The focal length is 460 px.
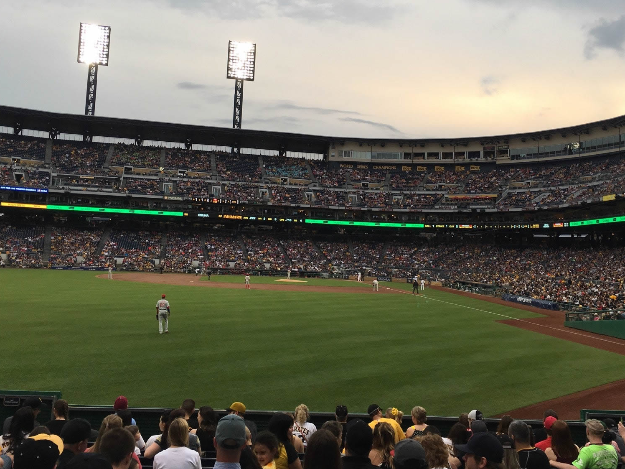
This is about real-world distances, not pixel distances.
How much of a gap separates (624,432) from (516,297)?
114 ft

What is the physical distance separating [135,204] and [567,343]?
200 ft

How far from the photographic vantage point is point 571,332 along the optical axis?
24.5 meters

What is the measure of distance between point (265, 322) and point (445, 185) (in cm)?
5972

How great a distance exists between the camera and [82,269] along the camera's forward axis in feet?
189

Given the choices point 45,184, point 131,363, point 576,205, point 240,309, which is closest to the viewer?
point 131,363

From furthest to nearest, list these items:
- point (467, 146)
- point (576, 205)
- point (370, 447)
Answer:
point (467, 146) > point (576, 205) > point (370, 447)

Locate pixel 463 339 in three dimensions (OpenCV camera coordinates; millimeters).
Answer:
(7086, 4919, 21076)

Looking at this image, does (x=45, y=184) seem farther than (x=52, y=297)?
Yes

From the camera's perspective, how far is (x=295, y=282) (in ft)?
165

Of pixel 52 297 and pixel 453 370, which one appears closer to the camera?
pixel 453 370

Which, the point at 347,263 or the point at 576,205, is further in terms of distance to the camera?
the point at 347,263

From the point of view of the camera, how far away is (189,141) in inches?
3164

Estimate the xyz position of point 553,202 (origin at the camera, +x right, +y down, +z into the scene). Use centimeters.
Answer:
(3100, -411, 5714)

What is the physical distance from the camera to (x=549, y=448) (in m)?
6.02

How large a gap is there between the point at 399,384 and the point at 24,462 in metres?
11.7

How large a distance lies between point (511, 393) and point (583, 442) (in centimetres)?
511

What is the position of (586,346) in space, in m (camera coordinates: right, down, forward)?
(12.90, 5.28, 20.83)

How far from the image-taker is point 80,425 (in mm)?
4553

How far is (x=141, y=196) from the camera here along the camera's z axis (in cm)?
6733

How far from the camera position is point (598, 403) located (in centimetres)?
1310

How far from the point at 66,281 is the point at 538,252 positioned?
175 ft

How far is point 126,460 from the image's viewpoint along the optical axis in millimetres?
3853
